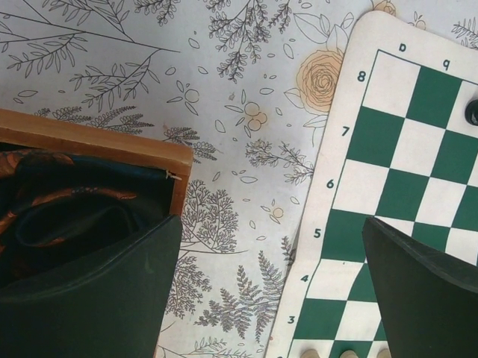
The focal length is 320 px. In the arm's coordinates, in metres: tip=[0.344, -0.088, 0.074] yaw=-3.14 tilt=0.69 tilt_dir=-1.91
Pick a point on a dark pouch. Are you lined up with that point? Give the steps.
Dark pouch: at (70, 233)
Going straight down, the gripper lands at: (247, 188)
Error right in the image ≈ -0.090 m
Error up in the image ≈ -0.003 m
Image right, in the arm's axes = (cos(yaw), sin(yaw)) = (cos(-3.14), sin(-3.14)) = (-1.000, -0.002)
Image up, in the arm's axes = (-sin(yaw), cos(yaw)) = (0.002, -1.000)
Move = error right * image right + error up * image up = -0.090 * (-1.000, -0.002) + (-0.003) * (0.002, -1.000) = (0.090, 0.003) m
Goal = tip + move = (0.344, -0.088) + (0.090, 0.003) = (0.434, -0.085) m
Length of the move = sqrt(0.090^2 + 0.003^2) = 0.090 m
Lined up (within 0.02 m)? 0.090 >= 0.02, so no
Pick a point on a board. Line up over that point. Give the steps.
Board: at (405, 156)
Going straight down, the gripper lands at: (247, 188)
Error right in the image ≈ 0.116 m
Error up in the image ≈ 0.018 m
Image right, in the arm's axes = (cos(yaw), sin(yaw)) = (cos(-3.14), sin(-3.14)) = (-1.000, -0.002)
Image up, in the arm's axes = (-sin(yaw), cos(yaw)) = (0.002, -1.000)
Move = error right * image right + error up * image up = 0.116 * (-1.000, -0.002) + 0.018 * (0.002, -1.000) = (-0.116, -0.018) m
Goal = tip + move = (0.344, -0.088) + (-0.116, -0.018) = (0.228, -0.106) m
Length of the move = sqrt((-0.116)^2 + (-0.018)^2) = 0.117 m
Lined up already (within 0.02 m)? 0.117 >= 0.02, so no
